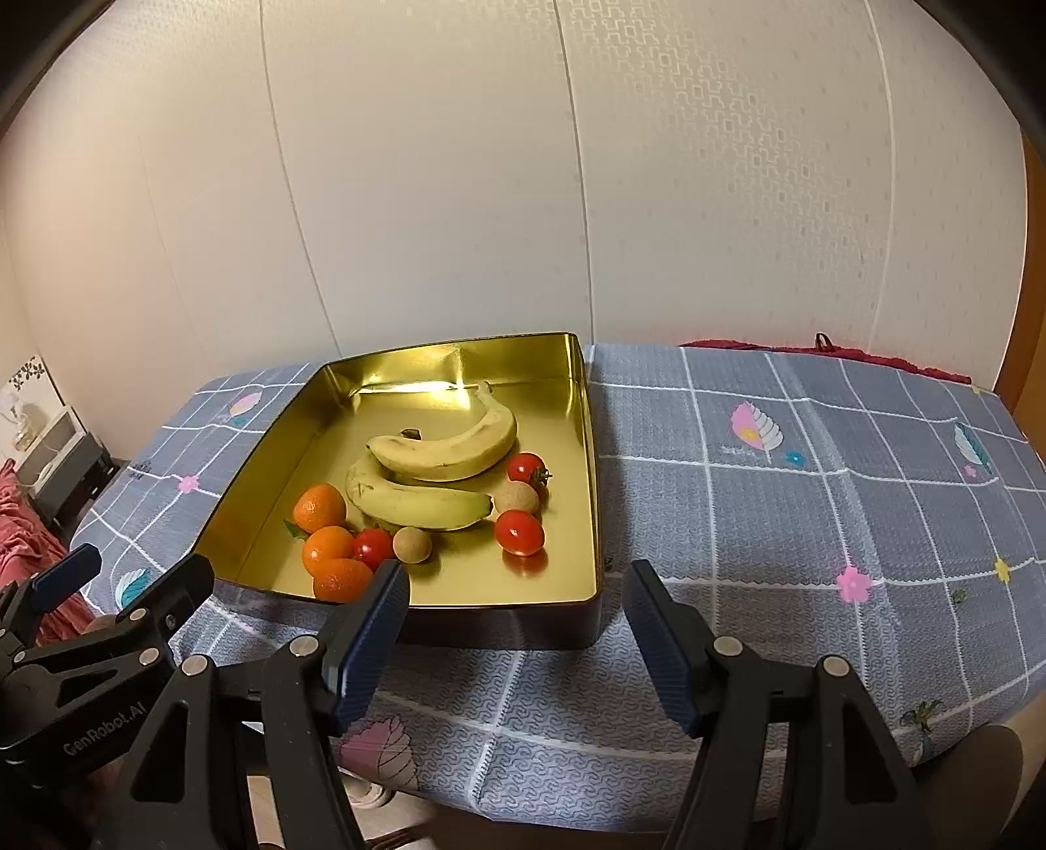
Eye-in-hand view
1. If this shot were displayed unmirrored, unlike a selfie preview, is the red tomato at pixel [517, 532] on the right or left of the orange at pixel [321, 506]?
right
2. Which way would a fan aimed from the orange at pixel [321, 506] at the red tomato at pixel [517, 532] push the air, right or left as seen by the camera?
right
